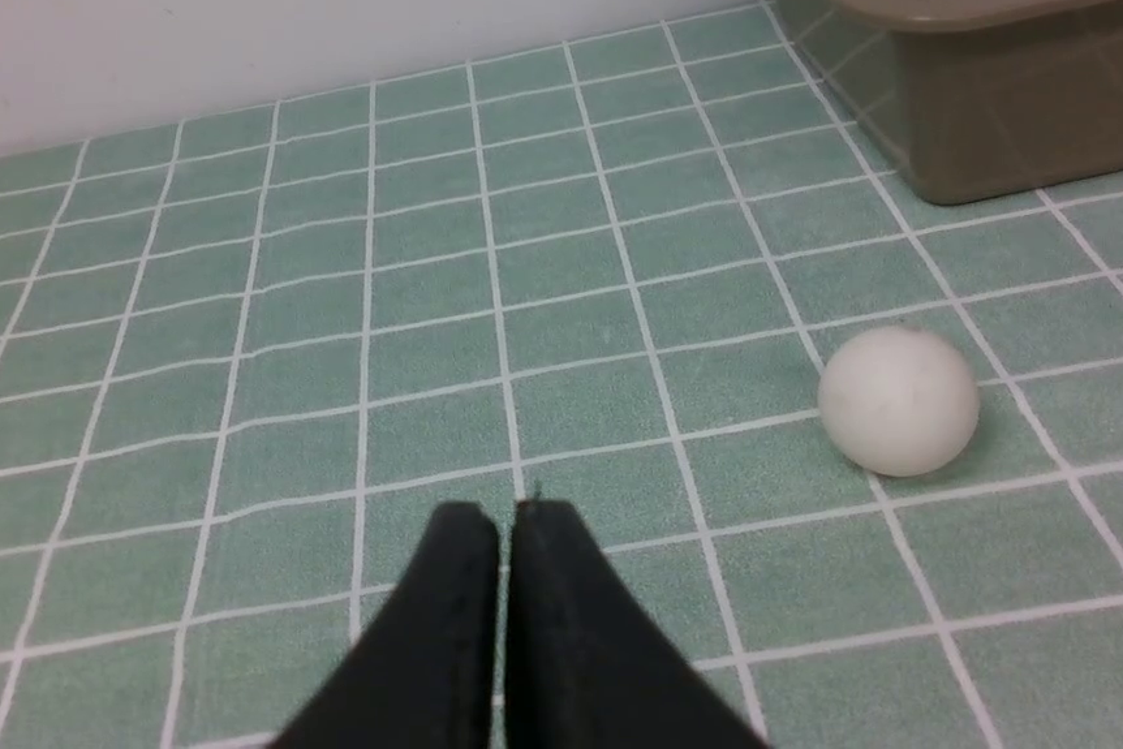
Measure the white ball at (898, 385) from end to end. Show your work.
Real size ≈ 3.9 cm
Endpoints: (898, 326), (898, 476)
Apparent size = 476 − 326 = 150 px
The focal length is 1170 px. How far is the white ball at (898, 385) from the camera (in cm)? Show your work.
Distance = focal length × real size ÷ apparent size = 1170 × 3.9 ÷ 150 = 30.4 cm
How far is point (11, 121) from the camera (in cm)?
55.8
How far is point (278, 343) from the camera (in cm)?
41.0
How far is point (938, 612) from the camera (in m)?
0.28
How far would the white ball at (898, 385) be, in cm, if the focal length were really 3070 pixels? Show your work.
Distance = focal length × real size ÷ apparent size = 3070 × 3.9 ÷ 150 = 79.8 cm
